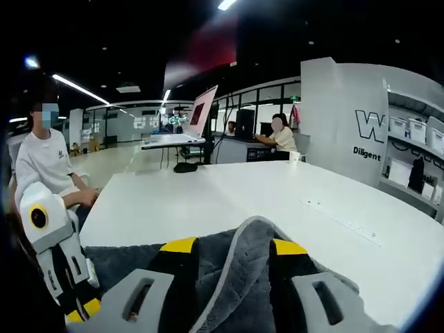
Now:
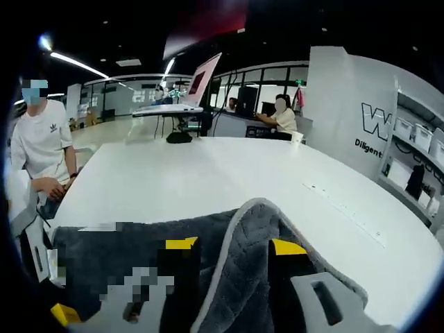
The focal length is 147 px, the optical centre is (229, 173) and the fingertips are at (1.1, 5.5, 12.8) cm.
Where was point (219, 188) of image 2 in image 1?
[224, 211]
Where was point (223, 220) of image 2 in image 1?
[230, 236]
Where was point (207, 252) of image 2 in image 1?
[218, 260]
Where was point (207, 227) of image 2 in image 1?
[217, 242]
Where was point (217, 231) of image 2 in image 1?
[226, 244]
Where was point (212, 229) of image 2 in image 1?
[222, 243]
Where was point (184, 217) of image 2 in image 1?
[199, 236]
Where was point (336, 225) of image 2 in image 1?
[330, 234]
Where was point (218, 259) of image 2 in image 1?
[225, 261]
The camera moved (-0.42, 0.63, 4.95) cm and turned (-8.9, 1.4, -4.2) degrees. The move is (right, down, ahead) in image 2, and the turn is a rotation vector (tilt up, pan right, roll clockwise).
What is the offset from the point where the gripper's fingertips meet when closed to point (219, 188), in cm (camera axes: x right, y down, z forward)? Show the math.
Same point in image 1: (224, 211)
Lens distortion: small
Corrected for the turn = (224, 211) rotated by (8.9, -1.4, 4.2) degrees = (219, 187)
Disparity in y = 187 - 188 = -1 px, too small to triangulate
Depth ≈ 28.6 cm
Right of the camera = (x - centre x) · depth / focal length = (219 - 229) · 28.6 / 147 = -1.9 cm
Down from the camera = (y - centre y) · depth / focal length = (188 - 173) · 28.6 / 147 = 2.9 cm
From the fingertips = (right, down, depth) - fingertips = (-1.9, 2.9, 28.6) - (1.1, 5.5, 12.8) = (-3.0, -2.6, 15.8) cm
Between the fingers? no
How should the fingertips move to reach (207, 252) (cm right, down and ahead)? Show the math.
Same point in image 1: (218, 260)
Lens distortion: too large to triangulate
Depth ≈ 14.3 cm
Right of the camera ≈ -2.4 cm
Down from the camera ≈ 8.6 cm
From the fingertips = (right, down, depth) - fingertips = (-2.4, 8.6, 14.3) - (1.1, 5.5, 12.8) = (-3.5, 3.1, 1.5) cm
Between the fingers? no
